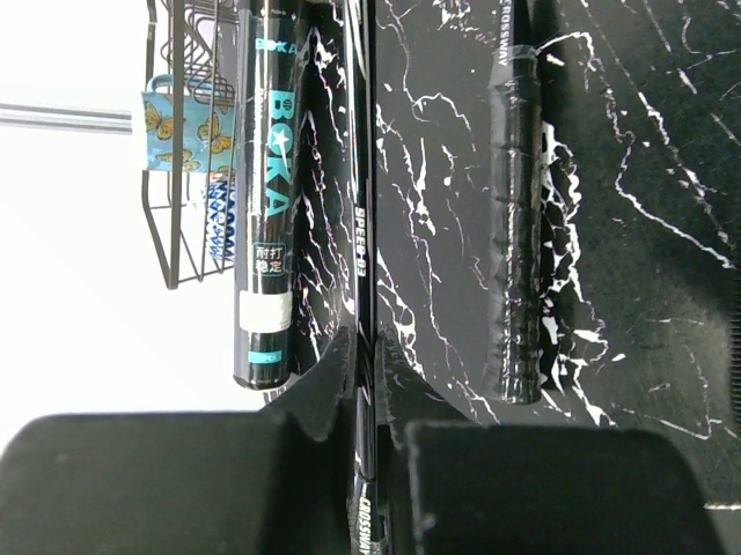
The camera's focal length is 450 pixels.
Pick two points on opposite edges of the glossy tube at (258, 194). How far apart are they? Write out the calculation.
Real size ≈ 5.9 cm
Edges: (237, 194), (297, 195)
Size in the image = √((297 - 237)² + (195 - 194)²) = 60 px
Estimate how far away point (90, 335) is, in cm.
60.7
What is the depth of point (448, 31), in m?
0.268
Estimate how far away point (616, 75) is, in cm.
18.9
